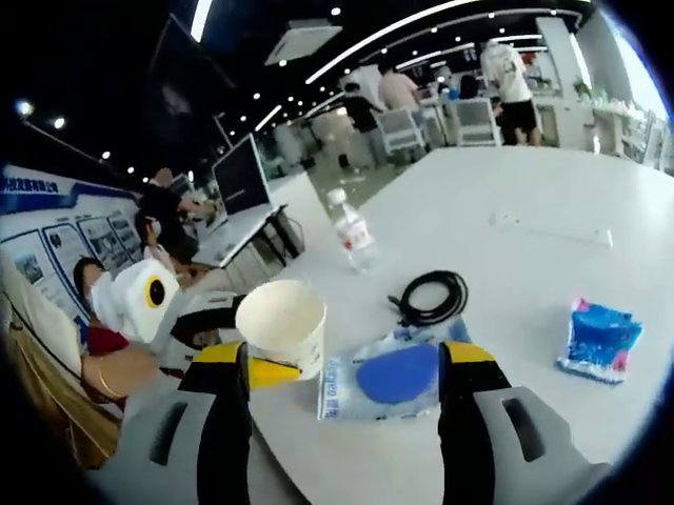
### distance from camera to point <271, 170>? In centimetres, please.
503.6 centimetres

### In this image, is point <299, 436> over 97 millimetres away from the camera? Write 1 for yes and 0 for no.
1

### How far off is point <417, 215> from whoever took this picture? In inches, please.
21.8 inches

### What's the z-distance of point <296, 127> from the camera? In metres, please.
4.769 metres

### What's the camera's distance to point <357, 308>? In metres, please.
0.383 metres

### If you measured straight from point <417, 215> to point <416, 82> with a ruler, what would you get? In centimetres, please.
318.1 centimetres

